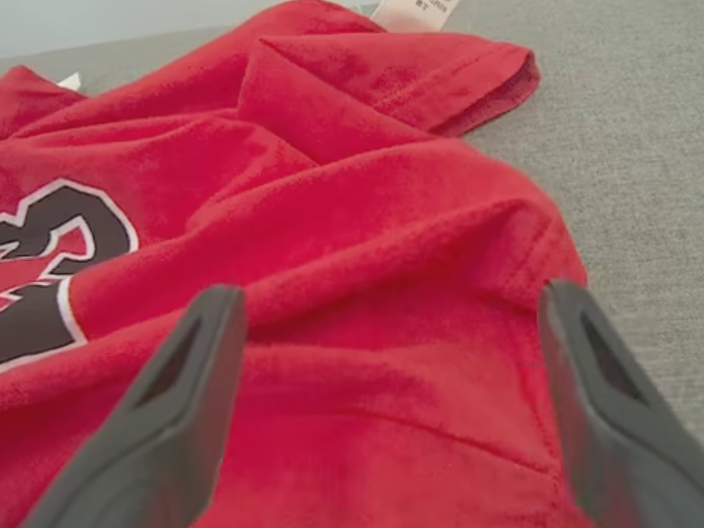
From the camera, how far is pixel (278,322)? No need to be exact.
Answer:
7 in.
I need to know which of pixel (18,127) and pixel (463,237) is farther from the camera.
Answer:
Pixel (18,127).
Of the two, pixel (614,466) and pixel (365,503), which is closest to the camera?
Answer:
Pixel (614,466).
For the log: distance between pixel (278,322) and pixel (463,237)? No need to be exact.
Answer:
2 in.
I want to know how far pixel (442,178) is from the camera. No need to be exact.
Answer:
8 in.
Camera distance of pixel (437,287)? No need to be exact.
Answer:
7 in.
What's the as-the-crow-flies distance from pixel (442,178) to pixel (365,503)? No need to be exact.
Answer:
3 in.
